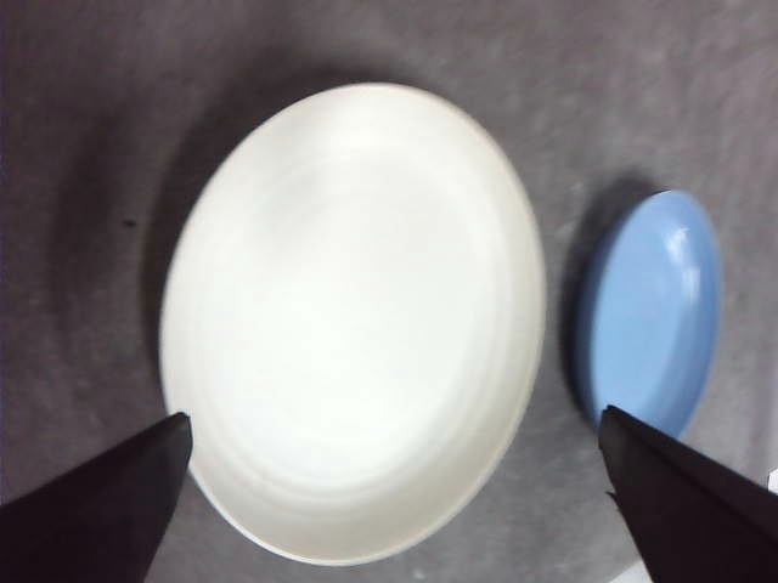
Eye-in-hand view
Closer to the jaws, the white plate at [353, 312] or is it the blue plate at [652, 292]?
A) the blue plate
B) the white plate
B

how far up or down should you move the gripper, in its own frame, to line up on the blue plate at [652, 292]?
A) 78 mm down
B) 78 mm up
A

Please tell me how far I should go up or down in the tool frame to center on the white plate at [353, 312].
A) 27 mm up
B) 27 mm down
B

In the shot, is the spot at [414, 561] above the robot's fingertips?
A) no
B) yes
A

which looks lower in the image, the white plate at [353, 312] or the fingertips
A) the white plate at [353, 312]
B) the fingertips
B

